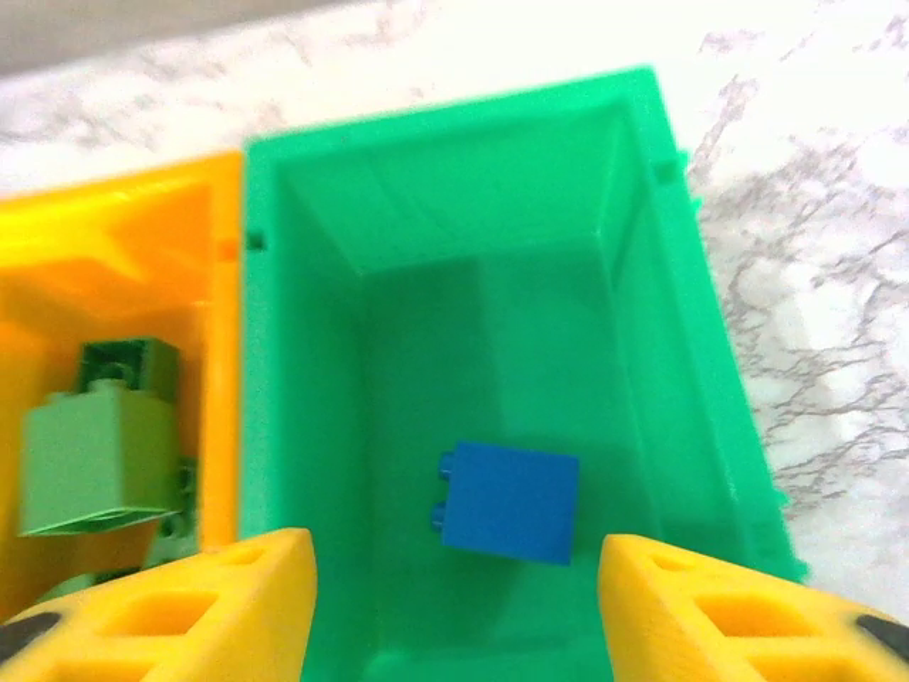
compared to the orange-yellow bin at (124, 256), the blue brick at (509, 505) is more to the right in this shot.
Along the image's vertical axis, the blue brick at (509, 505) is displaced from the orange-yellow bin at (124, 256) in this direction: down.
